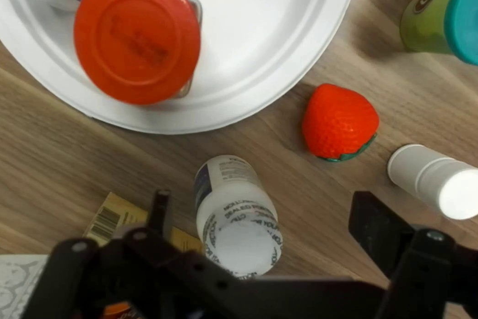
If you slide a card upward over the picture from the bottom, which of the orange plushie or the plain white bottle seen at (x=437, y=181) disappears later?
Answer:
the orange plushie
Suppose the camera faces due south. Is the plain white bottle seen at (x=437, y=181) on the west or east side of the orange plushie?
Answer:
west
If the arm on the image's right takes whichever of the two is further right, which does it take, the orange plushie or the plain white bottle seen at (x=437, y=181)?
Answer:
the plain white bottle
